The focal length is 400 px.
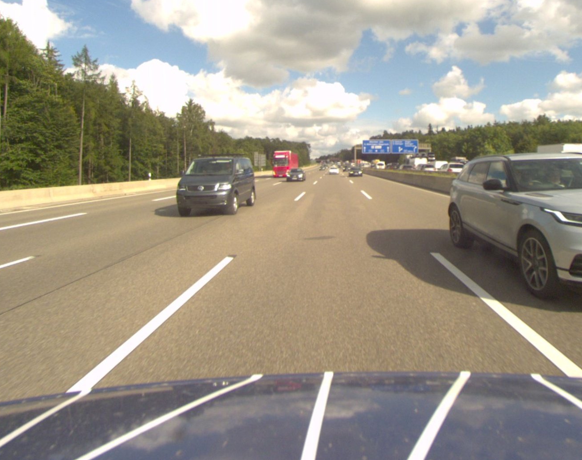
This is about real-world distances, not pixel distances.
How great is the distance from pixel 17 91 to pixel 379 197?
201 ft

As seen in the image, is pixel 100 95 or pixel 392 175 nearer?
pixel 392 175

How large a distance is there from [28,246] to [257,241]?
5.34 metres

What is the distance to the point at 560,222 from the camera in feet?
19.0

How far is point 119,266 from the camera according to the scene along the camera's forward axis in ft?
25.0

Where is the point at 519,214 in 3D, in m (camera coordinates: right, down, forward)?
(3.59, -0.23, 6.01)

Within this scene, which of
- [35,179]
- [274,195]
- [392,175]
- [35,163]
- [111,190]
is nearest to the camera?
[274,195]

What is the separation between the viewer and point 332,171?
7541cm

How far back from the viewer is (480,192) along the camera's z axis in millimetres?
6801

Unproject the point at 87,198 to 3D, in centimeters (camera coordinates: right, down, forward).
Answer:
(-1144, -196, 2433)

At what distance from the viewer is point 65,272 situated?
24.4 feet

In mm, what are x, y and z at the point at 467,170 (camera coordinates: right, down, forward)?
(3629, -1207, 7816)

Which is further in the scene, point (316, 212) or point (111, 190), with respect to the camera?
point (111, 190)

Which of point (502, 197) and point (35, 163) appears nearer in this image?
point (502, 197)

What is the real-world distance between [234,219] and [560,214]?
32.0 ft

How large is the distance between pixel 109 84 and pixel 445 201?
246 ft

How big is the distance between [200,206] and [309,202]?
6.87m

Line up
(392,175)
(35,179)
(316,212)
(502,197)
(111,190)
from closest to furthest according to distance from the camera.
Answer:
1. (502,197)
2. (316,212)
3. (111,190)
4. (392,175)
5. (35,179)

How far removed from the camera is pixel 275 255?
7.99 metres

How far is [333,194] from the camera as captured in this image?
2270cm

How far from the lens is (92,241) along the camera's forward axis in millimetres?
10412

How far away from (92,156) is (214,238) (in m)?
74.7

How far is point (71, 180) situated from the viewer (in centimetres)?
5625
